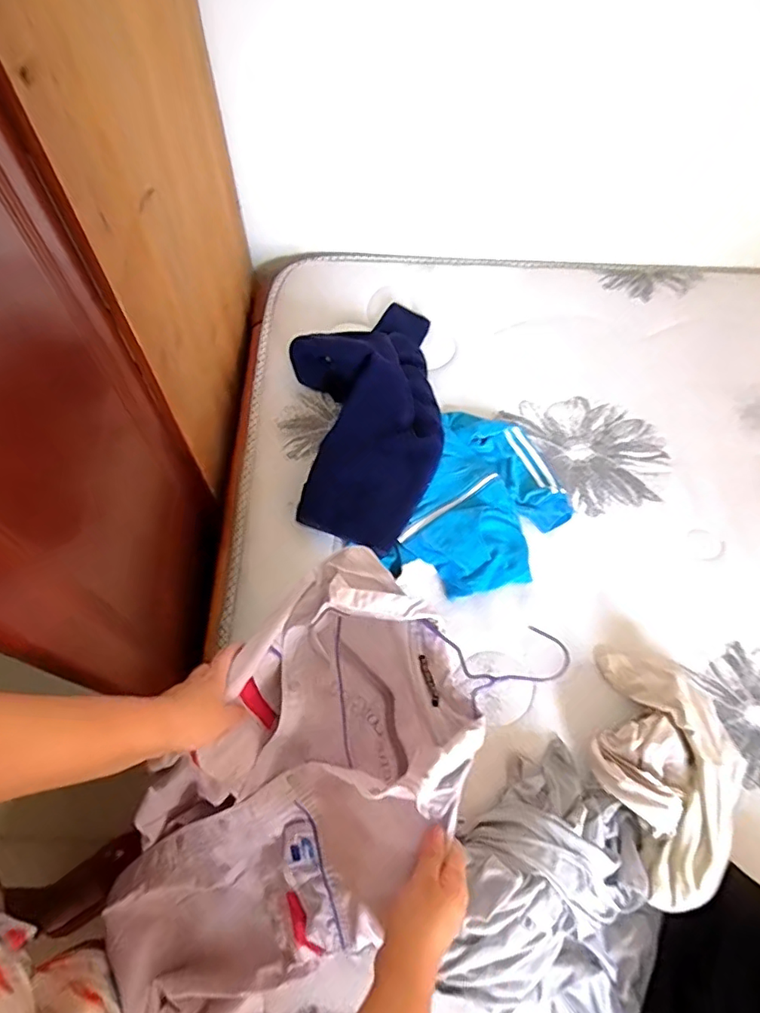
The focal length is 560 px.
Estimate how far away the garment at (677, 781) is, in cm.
75.7
